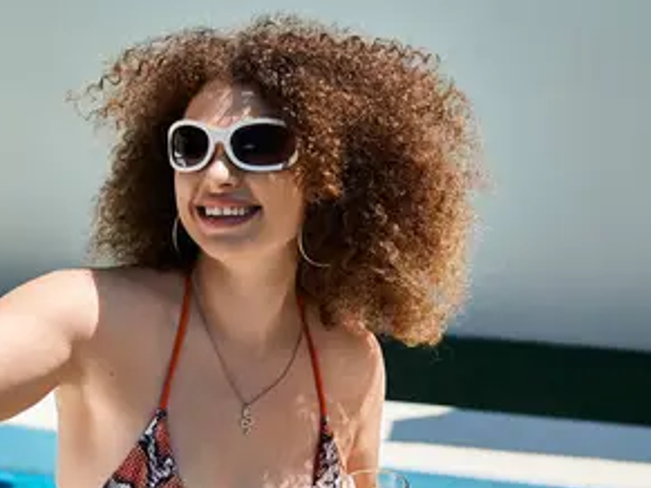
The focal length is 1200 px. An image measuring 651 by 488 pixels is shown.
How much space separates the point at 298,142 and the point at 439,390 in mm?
3951

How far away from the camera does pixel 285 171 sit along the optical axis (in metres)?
1.86

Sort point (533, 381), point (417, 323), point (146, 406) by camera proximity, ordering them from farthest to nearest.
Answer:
point (533, 381)
point (417, 323)
point (146, 406)

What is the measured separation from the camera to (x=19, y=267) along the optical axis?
7.30 meters

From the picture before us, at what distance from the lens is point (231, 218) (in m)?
1.82

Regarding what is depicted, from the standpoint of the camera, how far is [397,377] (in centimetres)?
585

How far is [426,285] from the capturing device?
7.14 feet

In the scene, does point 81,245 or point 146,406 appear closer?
point 146,406

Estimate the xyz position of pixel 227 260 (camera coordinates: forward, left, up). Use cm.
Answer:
(184, 15, -3)

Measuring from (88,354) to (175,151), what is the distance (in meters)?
0.35

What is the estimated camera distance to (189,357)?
6.18 feet

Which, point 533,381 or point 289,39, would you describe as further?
point 533,381

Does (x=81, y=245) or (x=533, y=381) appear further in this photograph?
(x=81, y=245)

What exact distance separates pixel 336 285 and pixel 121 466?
0.53 metres

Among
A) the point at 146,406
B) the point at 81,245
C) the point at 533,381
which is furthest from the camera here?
the point at 81,245

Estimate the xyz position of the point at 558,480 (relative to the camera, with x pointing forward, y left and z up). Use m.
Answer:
(4.52, -0.86, -0.87)

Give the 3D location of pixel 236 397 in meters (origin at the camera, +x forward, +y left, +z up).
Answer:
(1.91, 0.14, -0.25)

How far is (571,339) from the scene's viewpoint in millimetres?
6800

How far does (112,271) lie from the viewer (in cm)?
189

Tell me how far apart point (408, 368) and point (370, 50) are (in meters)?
4.06

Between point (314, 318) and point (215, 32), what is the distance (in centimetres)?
52

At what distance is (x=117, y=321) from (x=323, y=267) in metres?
0.42

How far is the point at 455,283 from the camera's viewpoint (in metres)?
2.27
